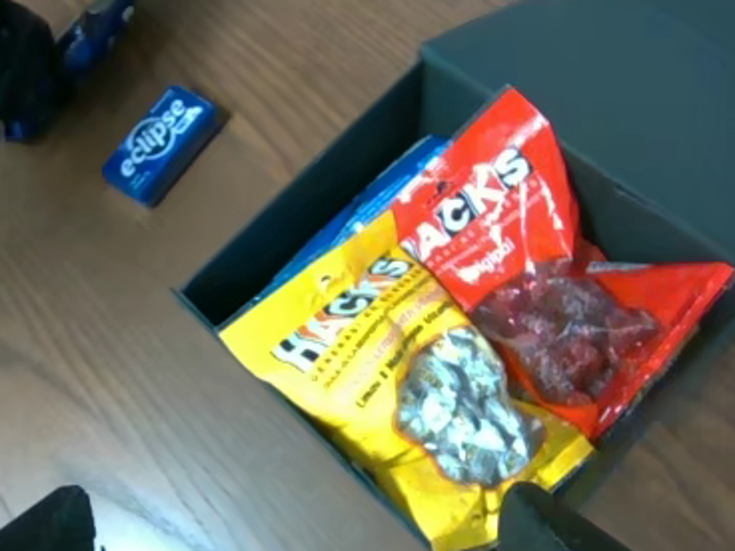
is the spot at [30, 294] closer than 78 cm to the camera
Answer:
yes
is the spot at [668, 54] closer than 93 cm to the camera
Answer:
yes
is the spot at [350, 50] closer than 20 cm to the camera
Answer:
no
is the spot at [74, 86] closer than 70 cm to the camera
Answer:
yes
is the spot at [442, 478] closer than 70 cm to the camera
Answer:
yes
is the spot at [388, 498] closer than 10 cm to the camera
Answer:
no
